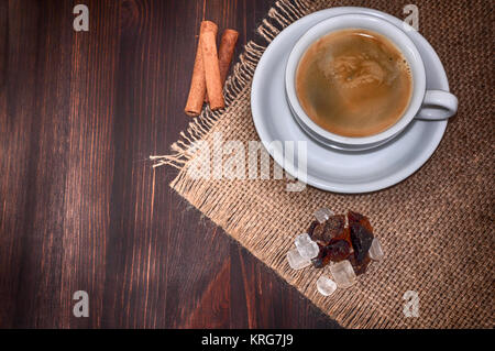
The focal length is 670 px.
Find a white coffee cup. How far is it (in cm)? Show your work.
Position in the image: (417, 67)
Opposite edges: (287, 63), (457, 107)
Apparent size = √((457 − 287)² + (107 − 63)²) = 176 px
Actual size ≈ 12.5 cm
Depth = focal length × actual size / apparent size = 670 × 12.5 / 176 = 47.6 cm
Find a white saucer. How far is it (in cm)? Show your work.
Position in the image: (323, 156)
Opposite edges: (253, 77), (425, 161)
Apparent size = √((425 − 253)² + (161 − 77)²) = 191 px
Actual size ≈ 14.5 cm
Depth = focal length × actual size / apparent size = 670 × 14.5 / 191 = 50.9 cm
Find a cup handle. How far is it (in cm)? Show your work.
Position in the image: (438, 106)
Opposite edges: (415, 117), (457, 99)
Apparent size = √((457 − 415)² + (117 − 99)²) = 46 px
Actual size ≈ 3.2 cm
Depth = focal length × actual size / apparent size = 670 × 3.2 / 46 = 46.6 cm
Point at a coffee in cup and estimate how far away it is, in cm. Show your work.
Position in the image: (353, 83)
Opposite edges: (296, 73), (411, 92)
Apparent size = √((411 − 296)² + (92 − 73)²) = 117 px
Actual size ≈ 8.5 cm
Depth = focal length × actual size / apparent size = 670 × 8.5 / 117 = 48.7 cm
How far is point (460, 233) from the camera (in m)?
0.56
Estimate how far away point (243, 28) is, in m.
0.59
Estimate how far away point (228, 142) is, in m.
0.57
